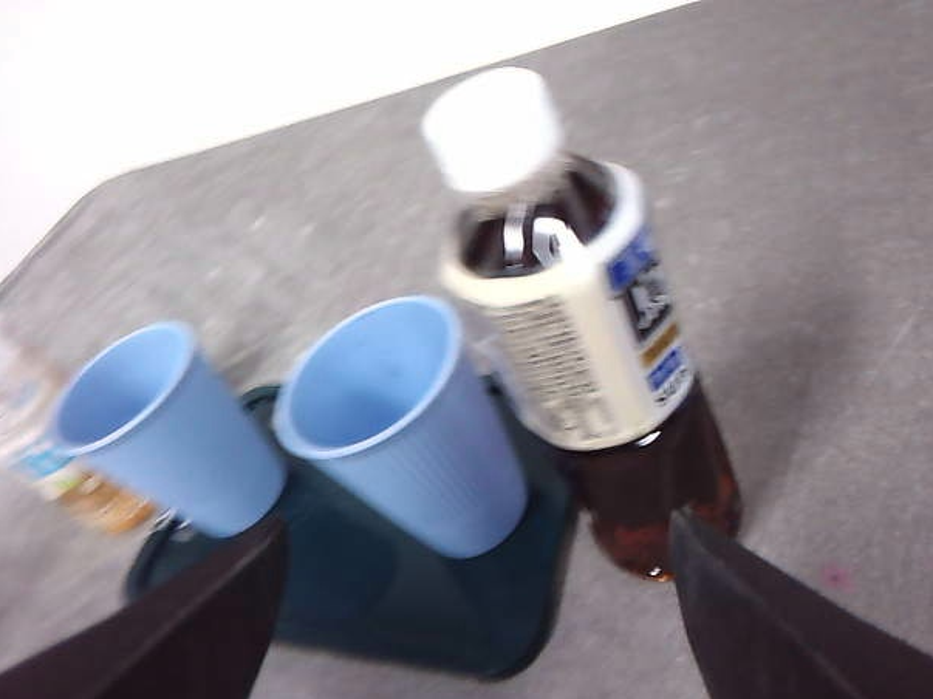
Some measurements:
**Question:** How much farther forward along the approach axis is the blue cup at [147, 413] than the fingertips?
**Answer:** 7.8 in

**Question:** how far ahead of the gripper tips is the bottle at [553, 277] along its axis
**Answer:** 2.9 in

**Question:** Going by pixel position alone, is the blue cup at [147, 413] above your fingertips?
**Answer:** yes

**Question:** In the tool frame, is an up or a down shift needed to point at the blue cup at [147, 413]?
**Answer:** down

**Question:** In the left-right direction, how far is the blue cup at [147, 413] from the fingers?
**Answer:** 6.2 in to the left

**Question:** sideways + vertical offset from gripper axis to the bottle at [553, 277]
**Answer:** 0.7 in to the right / 1.1 in up

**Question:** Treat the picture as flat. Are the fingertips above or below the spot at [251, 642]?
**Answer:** above

